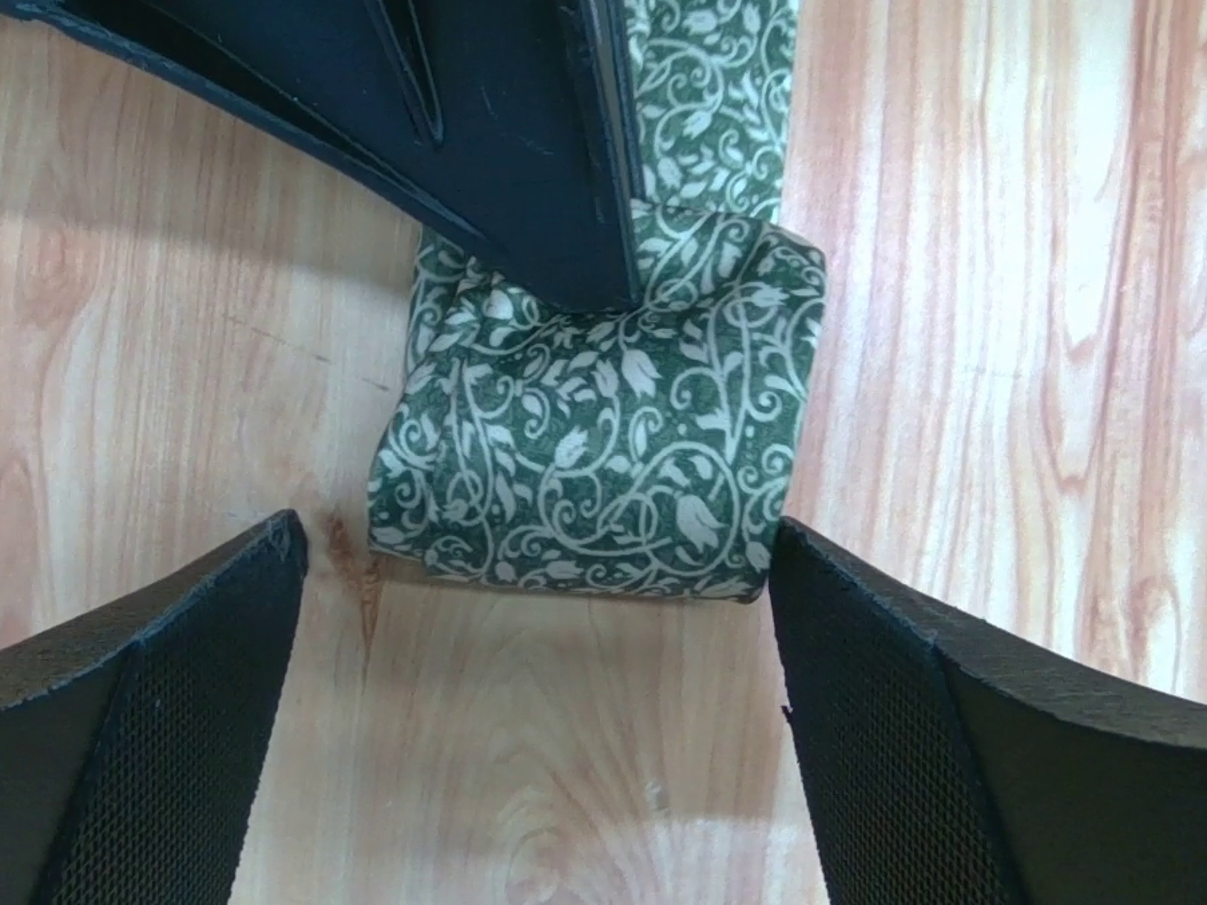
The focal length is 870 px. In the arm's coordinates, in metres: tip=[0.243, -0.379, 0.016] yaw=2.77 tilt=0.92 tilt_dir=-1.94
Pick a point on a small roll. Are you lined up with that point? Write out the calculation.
Small roll: pixel (599, 424)
Spot straight below the gripper: (534, 542)
Offset right in the picture ≈ 0.010 m
Offset up in the picture ≈ 0.019 m
Picture right, in the arm's axes = (cos(yaw), sin(yaw)) = (cos(2.77), sin(2.77)) = (-0.932, 0.363)
Picture up, in the arm's axes = (-sin(yaw), cos(yaw)) = (-0.363, -0.932)
Move = offset right * picture right + offset up * picture up = 0.010 * (-0.932, 0.363) + 0.019 * (-0.363, -0.932) = (-0.016, -0.014) m
New position = tip + move = (0.243, -0.379) + (-0.016, -0.014) = (0.227, -0.393) m
Length of the move = sqrt((-0.016)^2 + (-0.014)^2) = 0.021 m
Lined up (within 0.02 m)? 0.021 >= 0.02, so no
